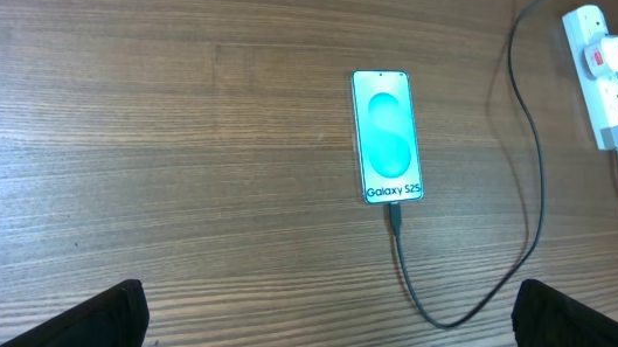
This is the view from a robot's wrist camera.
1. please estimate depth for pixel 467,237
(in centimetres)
Pixel 467,237 sits about 43.2 cm away.
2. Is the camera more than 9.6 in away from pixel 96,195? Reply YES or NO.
YES
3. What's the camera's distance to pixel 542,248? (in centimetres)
Estimated at 46.2 cm.
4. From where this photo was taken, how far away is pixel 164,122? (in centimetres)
35.4 cm, roughly.
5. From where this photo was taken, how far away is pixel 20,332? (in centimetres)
About 30.7 cm.
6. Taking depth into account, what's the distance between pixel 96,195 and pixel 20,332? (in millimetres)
Around 115 mm, point to point.
